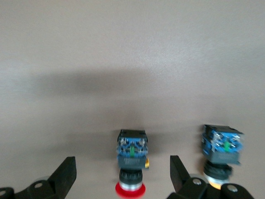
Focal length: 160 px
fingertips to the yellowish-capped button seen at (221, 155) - 114 mm
